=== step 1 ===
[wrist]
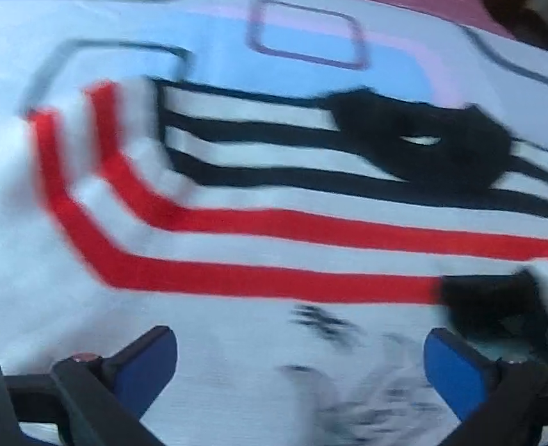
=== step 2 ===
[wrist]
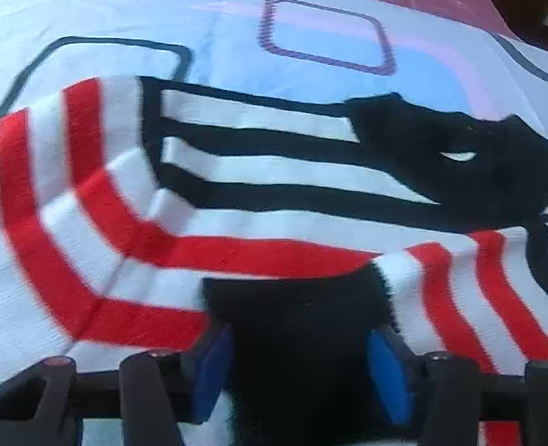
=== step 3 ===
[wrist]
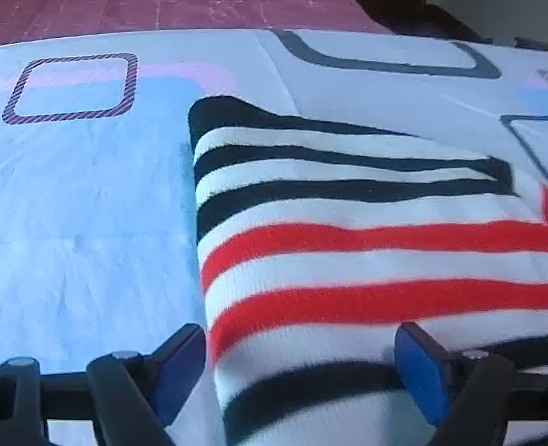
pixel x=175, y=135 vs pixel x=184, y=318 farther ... pixel x=175, y=135
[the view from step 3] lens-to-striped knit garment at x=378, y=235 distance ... 0.203 m
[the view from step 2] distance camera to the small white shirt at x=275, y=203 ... 0.217 m
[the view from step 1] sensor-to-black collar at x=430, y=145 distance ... 0.300 m
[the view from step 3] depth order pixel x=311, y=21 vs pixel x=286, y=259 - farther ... pixel x=311, y=21
